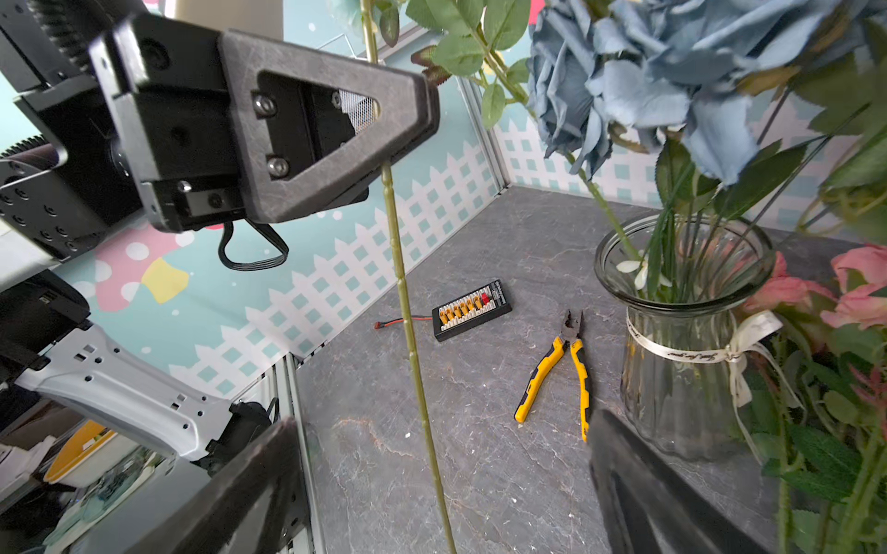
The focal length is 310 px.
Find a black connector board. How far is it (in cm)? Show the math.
Position in the image: (485, 303)
Edges: (433, 327), (504, 294)
Apparent span = sqrt((504 - 433)^2 + (327 - 294)^2) = 78 px
Physical span: about 14.1 cm
Depth = focal length * physical span / apparent span = 310 * 14.1 / 78 = 56.0 cm
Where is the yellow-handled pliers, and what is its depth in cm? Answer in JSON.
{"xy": [568, 339], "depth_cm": 43.3}
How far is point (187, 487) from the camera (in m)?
0.586
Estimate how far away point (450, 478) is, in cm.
39.2
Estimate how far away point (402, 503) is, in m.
0.396
